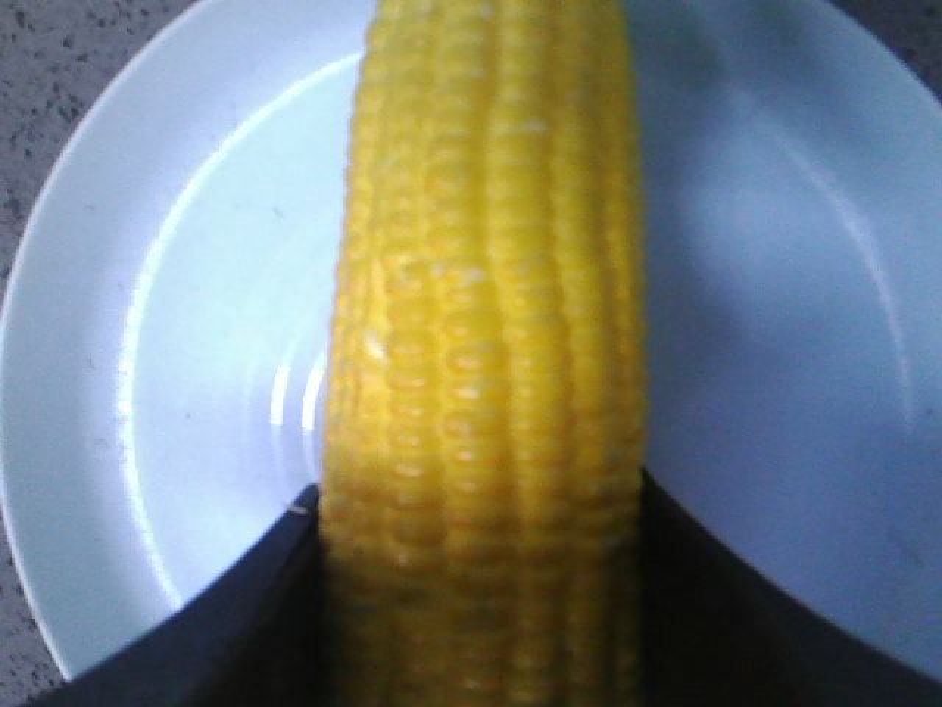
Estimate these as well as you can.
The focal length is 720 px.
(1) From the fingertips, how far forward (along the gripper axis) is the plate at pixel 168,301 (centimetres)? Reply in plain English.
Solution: Along the gripper's pointing direction, the plate at pixel 168,301 lies ahead of the fingertips by 4.3 centimetres.
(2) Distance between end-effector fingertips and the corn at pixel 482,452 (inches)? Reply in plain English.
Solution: The corn at pixel 482,452 sits 1.4 inches from the gripper's fingertips.
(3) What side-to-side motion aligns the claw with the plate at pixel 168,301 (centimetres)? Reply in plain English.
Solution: Measured sideways from the fingers, the position of the plate at pixel 168,301 is 6.4 centimetres to the left.
